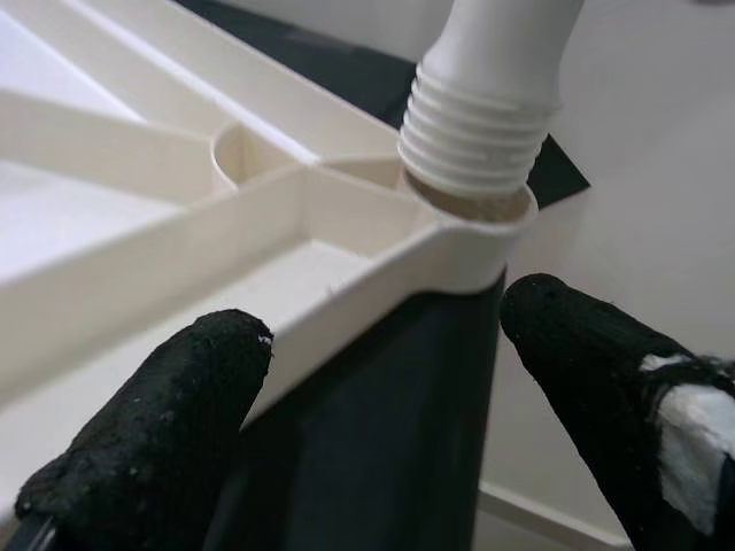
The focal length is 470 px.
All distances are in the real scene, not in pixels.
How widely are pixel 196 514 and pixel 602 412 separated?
63mm

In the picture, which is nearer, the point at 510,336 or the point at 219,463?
the point at 219,463

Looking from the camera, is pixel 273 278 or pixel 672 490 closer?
pixel 672 490

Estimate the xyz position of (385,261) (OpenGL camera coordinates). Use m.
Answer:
(0.005, 0.005, -0.166)

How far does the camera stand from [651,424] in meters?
0.062

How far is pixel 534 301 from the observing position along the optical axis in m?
0.092

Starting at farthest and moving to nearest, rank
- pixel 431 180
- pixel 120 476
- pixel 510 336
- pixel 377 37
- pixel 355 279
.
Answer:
pixel 377 37, pixel 431 180, pixel 355 279, pixel 510 336, pixel 120 476

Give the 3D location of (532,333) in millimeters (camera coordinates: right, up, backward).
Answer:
(31, -11, -91)

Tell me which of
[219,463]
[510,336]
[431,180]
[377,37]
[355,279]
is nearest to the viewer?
[219,463]

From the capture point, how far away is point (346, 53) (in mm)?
388

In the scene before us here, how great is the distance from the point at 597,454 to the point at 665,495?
0.043 feet

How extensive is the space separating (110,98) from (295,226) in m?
0.171

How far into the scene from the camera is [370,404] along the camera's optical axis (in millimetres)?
158

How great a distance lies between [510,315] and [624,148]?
0.374 meters

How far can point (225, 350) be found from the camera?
0.270 ft

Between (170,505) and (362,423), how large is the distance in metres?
0.097

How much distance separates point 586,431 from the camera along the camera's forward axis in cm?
7.6

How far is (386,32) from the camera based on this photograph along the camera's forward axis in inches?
14.93

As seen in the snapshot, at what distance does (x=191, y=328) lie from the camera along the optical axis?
9.0 cm

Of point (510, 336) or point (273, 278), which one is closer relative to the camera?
point (510, 336)

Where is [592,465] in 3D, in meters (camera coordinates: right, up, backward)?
(0.036, -0.031, -0.076)

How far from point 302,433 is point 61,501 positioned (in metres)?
0.098

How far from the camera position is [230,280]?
0.620ft
